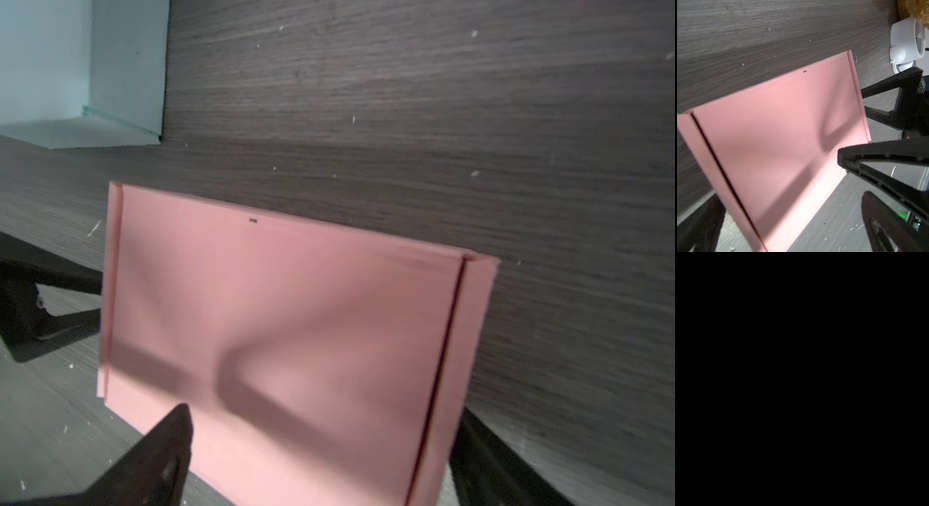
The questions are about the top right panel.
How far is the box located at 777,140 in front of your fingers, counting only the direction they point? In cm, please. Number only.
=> 1.5
